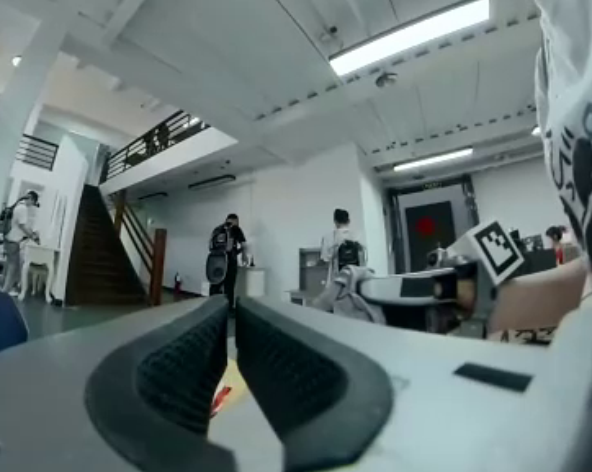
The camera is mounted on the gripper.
How far is the staircase located at [100, 249] from where the picture was taken (meters)? That's 3.70 metres.
What's the as-the-crow-flies distance from the staircase located at [100, 249] to point [324, 26] (meters)? Approximately 4.85 metres.
Is point [324, 26] in front of point [357, 84], as seen from the camera? Yes.
Estimate depth: point [97, 170]. Answer in meters. I'd say 6.03 metres.
Range to point [128, 124] (meters)? 6.08 metres.
Estimate depth: point [197, 157]. Answer in meters. 3.42 metres.
the depth at point [321, 95] (meters)? It's 2.50 metres away.
